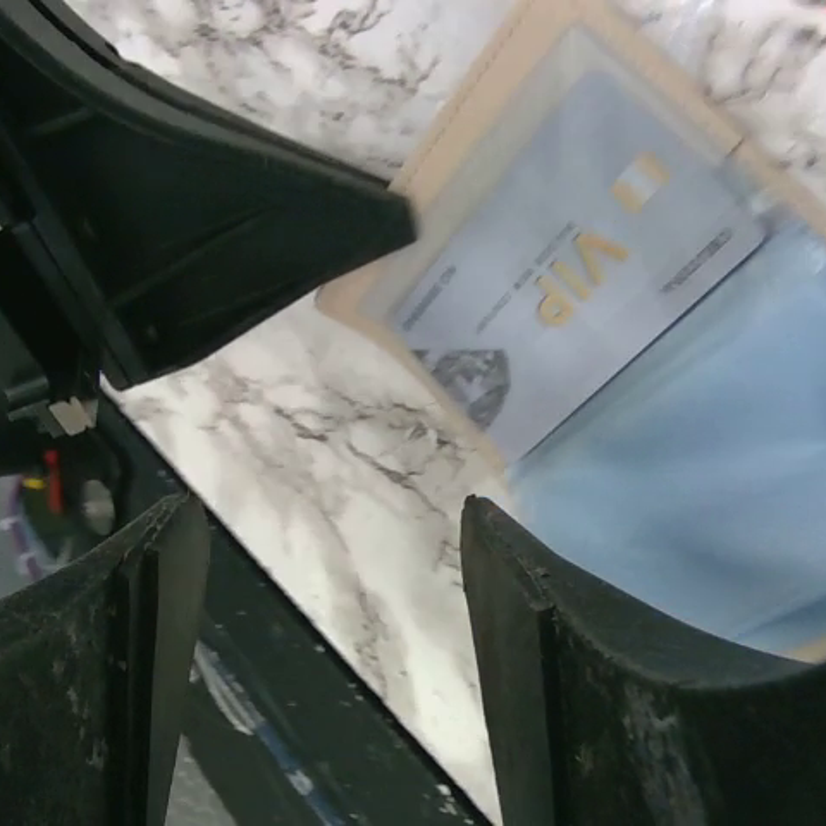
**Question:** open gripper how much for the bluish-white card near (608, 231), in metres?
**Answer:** 0.055

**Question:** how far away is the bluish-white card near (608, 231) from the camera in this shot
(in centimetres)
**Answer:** 17.8

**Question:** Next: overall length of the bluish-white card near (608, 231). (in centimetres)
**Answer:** 8.9

